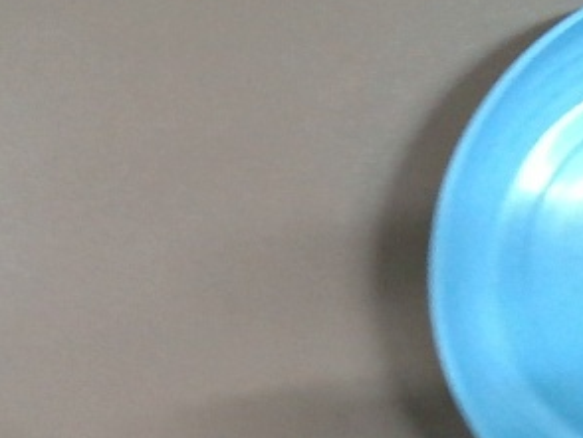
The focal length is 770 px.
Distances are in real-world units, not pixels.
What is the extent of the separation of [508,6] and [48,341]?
0.668 feet

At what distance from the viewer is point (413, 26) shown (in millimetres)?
289

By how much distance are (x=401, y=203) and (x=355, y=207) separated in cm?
1.6

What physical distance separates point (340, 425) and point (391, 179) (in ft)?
0.298

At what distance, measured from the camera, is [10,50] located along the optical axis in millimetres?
269

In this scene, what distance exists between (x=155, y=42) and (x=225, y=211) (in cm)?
6.5

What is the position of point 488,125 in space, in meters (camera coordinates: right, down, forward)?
(0.063, -0.030, 0.267)

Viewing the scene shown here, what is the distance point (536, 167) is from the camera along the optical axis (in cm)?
28.7

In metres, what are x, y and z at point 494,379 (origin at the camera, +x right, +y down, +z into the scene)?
(0.069, 0.056, 0.276)

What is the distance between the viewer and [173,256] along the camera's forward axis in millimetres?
275

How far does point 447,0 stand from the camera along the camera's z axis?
0.291 m

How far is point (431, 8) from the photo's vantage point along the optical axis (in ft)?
0.951

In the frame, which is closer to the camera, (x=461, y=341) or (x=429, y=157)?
(x=461, y=341)

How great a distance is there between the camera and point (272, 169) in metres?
0.281

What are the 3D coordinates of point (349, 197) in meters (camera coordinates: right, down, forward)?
(0.020, -0.007, 0.284)

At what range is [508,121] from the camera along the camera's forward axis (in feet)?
0.909

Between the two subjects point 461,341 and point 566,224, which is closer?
point 461,341

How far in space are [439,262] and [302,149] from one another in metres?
0.063

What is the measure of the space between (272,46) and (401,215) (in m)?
0.076

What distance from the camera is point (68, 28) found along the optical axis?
0.893ft
